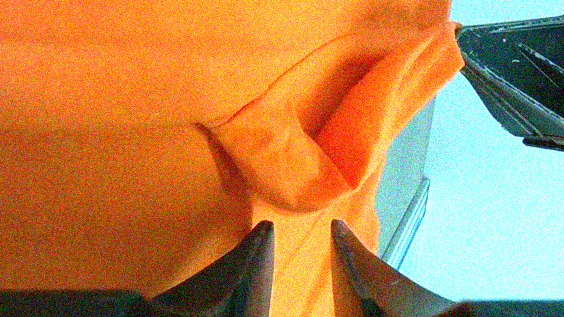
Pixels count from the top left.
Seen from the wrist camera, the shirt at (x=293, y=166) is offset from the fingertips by 0.3 cm left.
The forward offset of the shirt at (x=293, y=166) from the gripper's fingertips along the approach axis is 1.0 cm.
